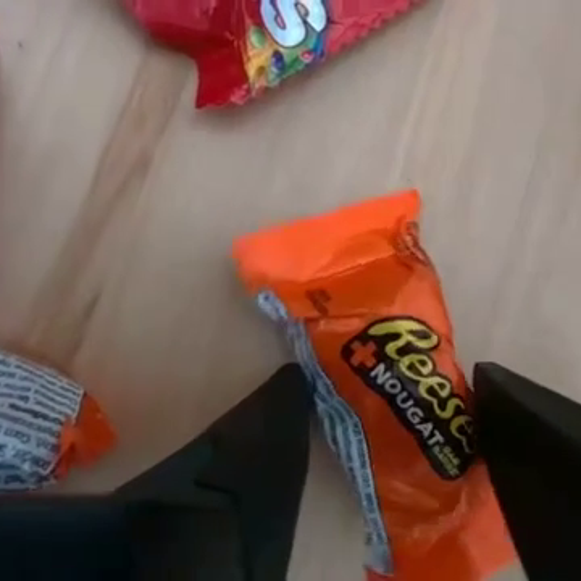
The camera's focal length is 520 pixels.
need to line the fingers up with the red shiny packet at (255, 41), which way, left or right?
Left.
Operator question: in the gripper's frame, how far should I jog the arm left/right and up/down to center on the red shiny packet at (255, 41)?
Shift 26 mm to the left and 66 mm up.
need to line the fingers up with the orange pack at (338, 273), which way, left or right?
Left.
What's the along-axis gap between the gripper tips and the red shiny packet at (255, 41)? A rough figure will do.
1 centimetre.
